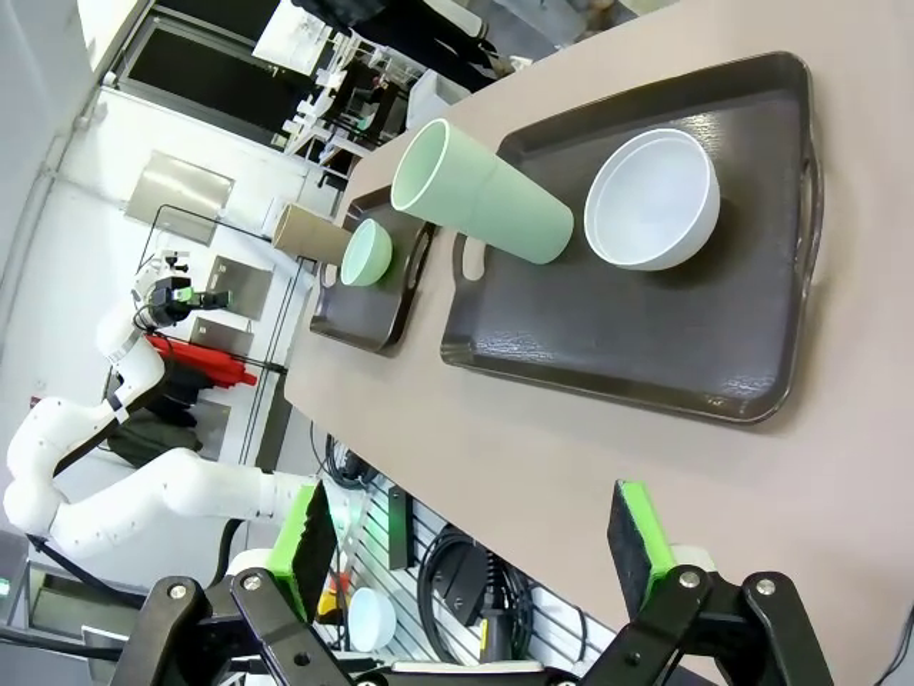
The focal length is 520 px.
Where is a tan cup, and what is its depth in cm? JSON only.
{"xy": [306, 235], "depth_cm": 86.2}
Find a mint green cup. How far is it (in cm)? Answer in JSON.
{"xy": [452, 182], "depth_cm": 39.9}
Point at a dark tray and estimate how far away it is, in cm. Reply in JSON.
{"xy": [696, 336], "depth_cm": 34.7}
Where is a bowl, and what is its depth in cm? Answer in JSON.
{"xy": [651, 207], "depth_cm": 39.2}
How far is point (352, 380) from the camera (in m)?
0.838
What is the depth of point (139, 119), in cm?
313.4
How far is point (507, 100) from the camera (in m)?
0.669
